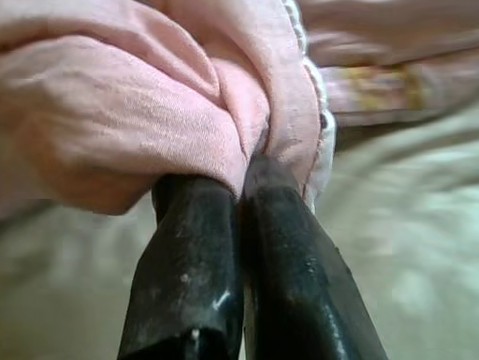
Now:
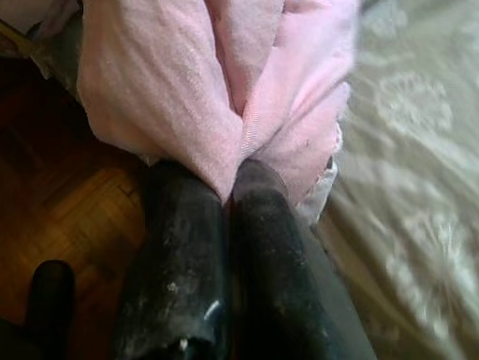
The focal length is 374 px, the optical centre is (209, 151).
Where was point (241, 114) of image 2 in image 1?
moved
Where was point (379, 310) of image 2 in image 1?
out of view
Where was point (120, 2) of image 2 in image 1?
moved
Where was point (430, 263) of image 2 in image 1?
out of view
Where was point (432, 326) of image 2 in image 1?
out of view
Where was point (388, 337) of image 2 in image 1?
out of view
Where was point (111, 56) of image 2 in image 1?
moved
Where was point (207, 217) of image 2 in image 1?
on the gripper
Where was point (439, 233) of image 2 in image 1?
out of view
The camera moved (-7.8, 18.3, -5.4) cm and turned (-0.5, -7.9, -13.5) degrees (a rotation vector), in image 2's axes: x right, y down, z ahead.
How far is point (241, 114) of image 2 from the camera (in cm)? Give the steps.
Same point in image 1: it moved, so can't triangulate
Estimated depth ≈ 9.1 cm
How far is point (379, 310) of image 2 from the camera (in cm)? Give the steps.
Same point in image 1: out of view, so can't triangulate
Estimated depth ≈ 27.6 cm
